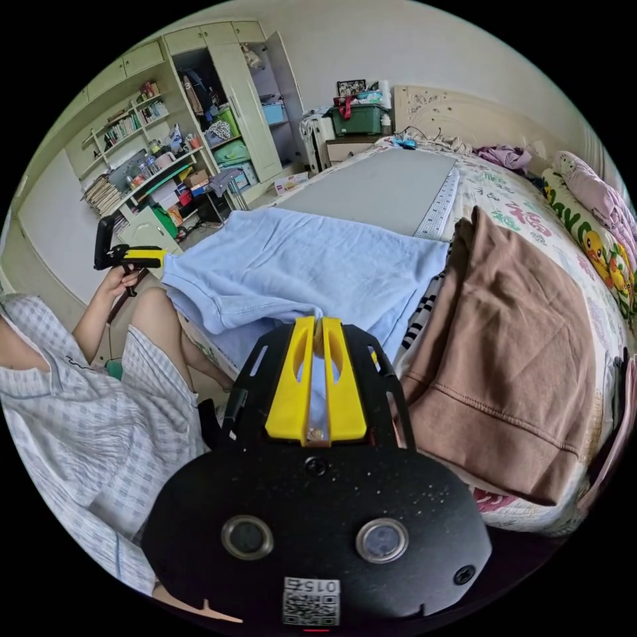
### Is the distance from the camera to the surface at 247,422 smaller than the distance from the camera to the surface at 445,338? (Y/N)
Y

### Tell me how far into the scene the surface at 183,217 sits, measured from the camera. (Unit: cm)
185.2 cm

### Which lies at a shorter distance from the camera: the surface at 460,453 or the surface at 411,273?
the surface at 460,453

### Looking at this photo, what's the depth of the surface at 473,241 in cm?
24.5 cm

